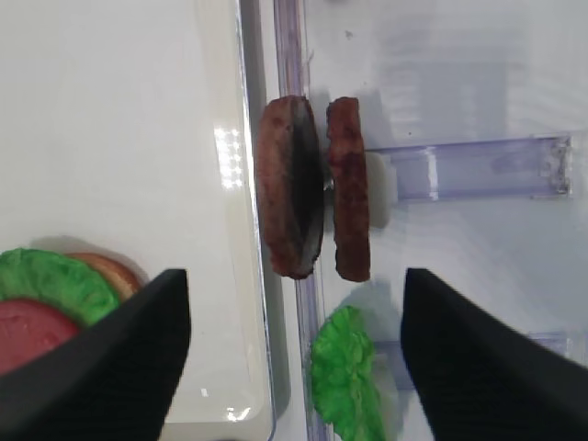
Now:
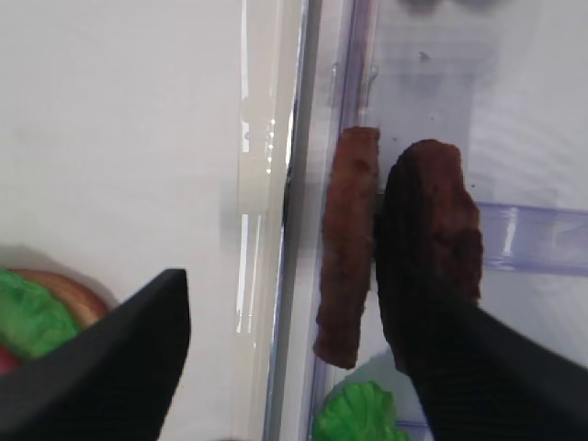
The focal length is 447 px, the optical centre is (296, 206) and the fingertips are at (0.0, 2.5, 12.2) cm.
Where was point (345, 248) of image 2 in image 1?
[268, 181]
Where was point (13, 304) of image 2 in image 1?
[62, 276]
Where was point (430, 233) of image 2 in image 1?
[328, 161]
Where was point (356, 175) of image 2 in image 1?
[273, 128]
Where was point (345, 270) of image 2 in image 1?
[270, 198]
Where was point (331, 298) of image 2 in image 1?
[266, 221]
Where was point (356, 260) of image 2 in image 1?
[276, 189]
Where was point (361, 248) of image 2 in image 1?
[279, 180]
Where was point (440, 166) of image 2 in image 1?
[338, 114]
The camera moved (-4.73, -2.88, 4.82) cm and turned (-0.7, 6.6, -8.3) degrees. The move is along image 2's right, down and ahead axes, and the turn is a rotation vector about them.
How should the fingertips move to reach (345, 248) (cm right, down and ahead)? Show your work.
Same point in image 1: (268, 181)
Lens distortion: small
Corrected for the turn = (268, 181) rotated by (0.7, -6.6, 8.3) degrees = (220, 168)
Disparity in x = 220 - 345 = -125 px
Pixels from centre = 220 - 296 = -76 px
Depth = (focal length * move right - pixels from centre * move ahead) / disparity = (447 * (-4.73) - (-76) * 4.82) / (-125) = (-2114.31 - (-366.32)) / (-125) = -1747.99 / (-125) = 14.0 cm
Right of the camera = (x - centre x) * depth / focal length = (345 - 296) * 14.0 / 447 = 1.5 cm
Down from the camera = (y - centre y) * depth / focal length = (248 - 206) * 14.0 / 447 = 1.3 cm
Offset = (right, down, depth) - fingertips = (1.5, 1.3, 14.0) - (0.0, 2.5, 12.2) = (1.5, -1.2, 1.8) cm
Is that point where the fingertips would close? no
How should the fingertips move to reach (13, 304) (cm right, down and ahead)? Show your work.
Same point in image 1: (62, 276)
Lens distortion: small
Corrected for the turn = (62, 276) rotated by (0.7, -6.6, 8.3) degrees = (-16, 234)
Disparity in y = 234 - 304 = -70 px
Pixels from centre = 234 - 206 = 28 px
Depth = (focal length * move down - pixels from centre * move ahead) / disparity = (447 * (-2.88) - 28 * 4.82) / (-70) = (-1287.36 - 134.96) / (-70) = -1422.32 / (-70) = 20.3 cm
Right of the camera: about -12.7 cm
Down from the camera: about 4.4 cm
Offset = (right, down, depth) - fingertips = (-12.7, 4.4, 20.3) - (0.0, 2.5, 12.2) = (-12.7, 1.9, 8.1) cm
Is that point where the fingertips would close? no
